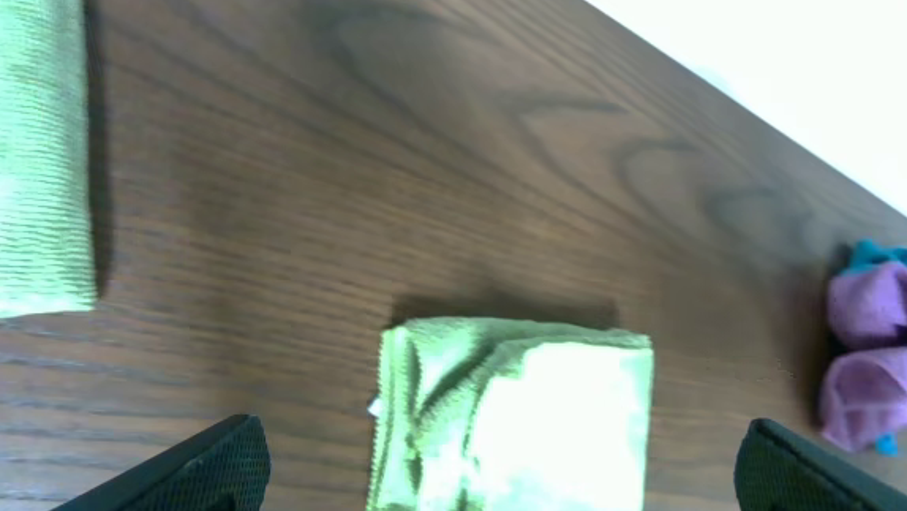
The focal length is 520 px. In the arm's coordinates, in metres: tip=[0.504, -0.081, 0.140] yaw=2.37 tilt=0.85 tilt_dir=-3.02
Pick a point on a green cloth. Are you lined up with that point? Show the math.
Green cloth: at (512, 442)
Where the gripper would land if lowered vertically: (287, 390)
Offset right in the picture ≈ 0.091 m
Offset up in the picture ≈ -0.023 m
Picture right, in the arm's axes = (cos(yaw), sin(yaw)) = (cos(2.37), sin(2.37)) = (-0.717, 0.697)
Picture up, in the arm's axes = (-sin(yaw), cos(yaw)) = (-0.697, -0.717)
Move = offset right × picture right + offset up × picture up = 0.091 × (-0.717, 0.697) + (-0.023) × (-0.697, -0.717) = (-0.049, 0.080) m
Target = tip + move = (0.504, -0.081) + (-0.049, 0.080) = (0.455, -0.001) m
Length of the move = √((-0.049)² + 0.080²) = 0.094 m
Lined up (within 0.02 m)? 0.094 ≥ 0.02, so no
